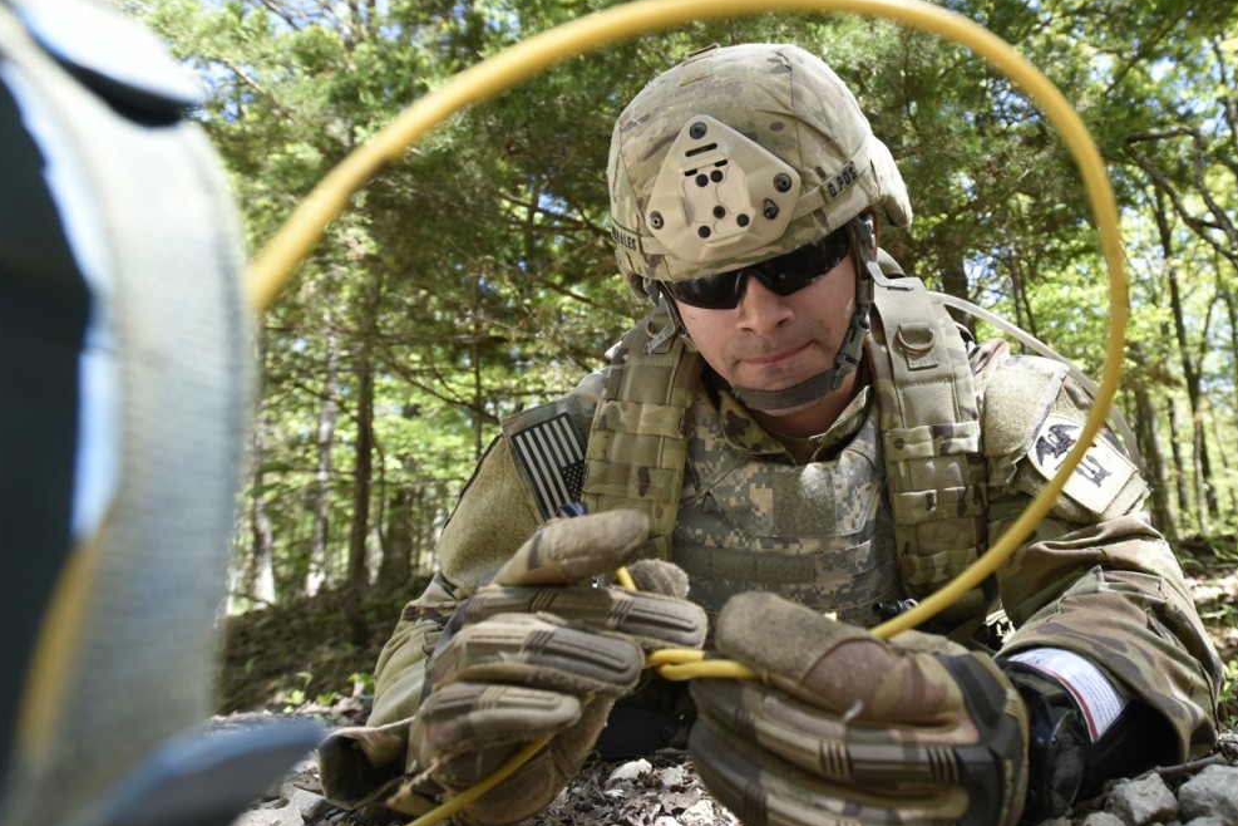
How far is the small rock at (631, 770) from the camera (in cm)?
55.1
